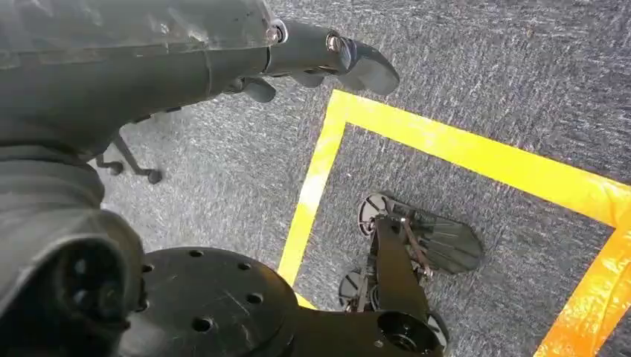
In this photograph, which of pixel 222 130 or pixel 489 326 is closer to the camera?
pixel 489 326

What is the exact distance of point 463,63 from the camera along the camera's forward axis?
561mm

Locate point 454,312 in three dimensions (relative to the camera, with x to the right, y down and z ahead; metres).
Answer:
(0.249, 0.247, 0.590)

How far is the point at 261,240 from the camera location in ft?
2.97

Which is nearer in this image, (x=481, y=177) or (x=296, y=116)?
(x=481, y=177)

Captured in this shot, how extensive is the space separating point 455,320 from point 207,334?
0.58 m

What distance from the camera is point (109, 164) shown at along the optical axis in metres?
1.42

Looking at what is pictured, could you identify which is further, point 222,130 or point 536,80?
point 222,130

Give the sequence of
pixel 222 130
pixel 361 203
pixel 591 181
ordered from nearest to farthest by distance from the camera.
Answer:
1. pixel 591 181
2. pixel 361 203
3. pixel 222 130

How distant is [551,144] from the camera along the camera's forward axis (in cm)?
49.4

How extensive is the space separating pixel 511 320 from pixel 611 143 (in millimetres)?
316

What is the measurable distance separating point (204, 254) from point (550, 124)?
1.776 feet

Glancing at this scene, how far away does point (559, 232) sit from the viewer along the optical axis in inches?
19.21

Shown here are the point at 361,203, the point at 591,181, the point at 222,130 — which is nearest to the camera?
the point at 591,181

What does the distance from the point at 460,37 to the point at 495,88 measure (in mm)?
112

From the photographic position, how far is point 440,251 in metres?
0.58

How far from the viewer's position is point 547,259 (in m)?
0.50

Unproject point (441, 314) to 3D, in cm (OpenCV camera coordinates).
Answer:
(23.1, 25.8, 60.4)

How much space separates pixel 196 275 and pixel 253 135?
76.2 cm

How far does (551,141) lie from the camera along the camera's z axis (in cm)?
49.4

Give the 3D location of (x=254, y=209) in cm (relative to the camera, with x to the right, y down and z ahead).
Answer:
(-19.1, 8.5, 91.7)

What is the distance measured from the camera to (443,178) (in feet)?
1.93

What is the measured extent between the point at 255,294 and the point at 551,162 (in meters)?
0.52
